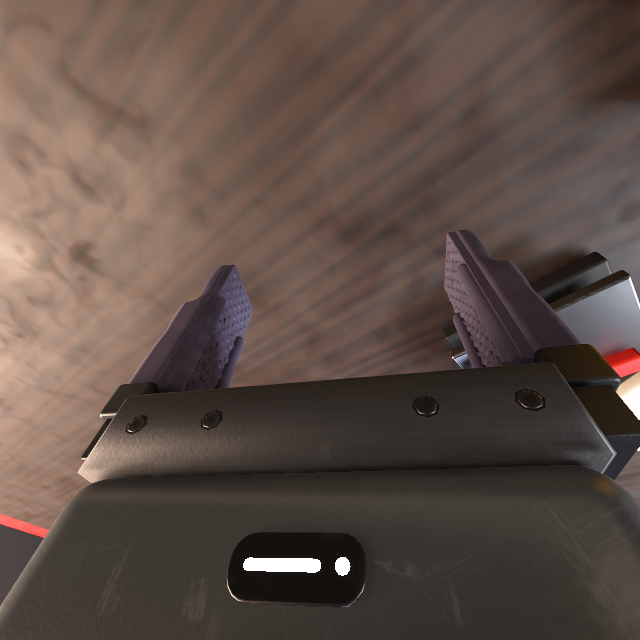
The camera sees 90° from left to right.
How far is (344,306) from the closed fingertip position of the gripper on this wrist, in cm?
8.0

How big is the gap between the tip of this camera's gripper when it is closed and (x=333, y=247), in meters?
0.057

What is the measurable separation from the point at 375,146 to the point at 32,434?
475mm

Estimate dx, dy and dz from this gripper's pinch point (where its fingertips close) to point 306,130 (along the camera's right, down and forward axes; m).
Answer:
(-0.016, -0.076, 0.012)

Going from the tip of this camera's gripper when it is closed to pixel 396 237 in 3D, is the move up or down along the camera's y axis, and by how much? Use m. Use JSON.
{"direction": "up", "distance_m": 0.029}

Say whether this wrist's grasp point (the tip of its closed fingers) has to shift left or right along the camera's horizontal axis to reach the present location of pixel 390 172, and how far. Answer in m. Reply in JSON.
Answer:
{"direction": "right", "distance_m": 0.029}

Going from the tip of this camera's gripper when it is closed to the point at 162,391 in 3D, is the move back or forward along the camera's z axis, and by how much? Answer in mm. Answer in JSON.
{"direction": "back", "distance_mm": 58}

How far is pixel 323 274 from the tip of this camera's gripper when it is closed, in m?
0.065

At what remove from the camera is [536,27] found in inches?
5.31

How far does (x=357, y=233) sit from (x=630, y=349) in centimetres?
17.9

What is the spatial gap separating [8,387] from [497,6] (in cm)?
47.0

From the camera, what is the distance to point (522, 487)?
0.150 feet

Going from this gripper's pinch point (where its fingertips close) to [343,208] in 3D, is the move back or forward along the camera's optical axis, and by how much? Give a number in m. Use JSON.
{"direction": "forward", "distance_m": 0.035}

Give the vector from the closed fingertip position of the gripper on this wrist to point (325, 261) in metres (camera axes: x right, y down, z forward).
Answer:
(-0.006, -0.017, 0.058)

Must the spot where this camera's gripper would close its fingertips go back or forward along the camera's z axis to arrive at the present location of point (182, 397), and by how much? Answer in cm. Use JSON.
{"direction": "back", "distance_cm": 7.8}

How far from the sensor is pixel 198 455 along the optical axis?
2.39 inches

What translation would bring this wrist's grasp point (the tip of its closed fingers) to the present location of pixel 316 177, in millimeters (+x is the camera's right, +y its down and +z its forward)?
(-11, -58, 26)

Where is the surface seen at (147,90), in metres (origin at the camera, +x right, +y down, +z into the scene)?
(-0.085, -0.113, 0.158)

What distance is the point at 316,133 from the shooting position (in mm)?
164

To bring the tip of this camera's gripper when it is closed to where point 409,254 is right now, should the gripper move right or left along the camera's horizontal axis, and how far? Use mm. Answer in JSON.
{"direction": "right", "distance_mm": 47}
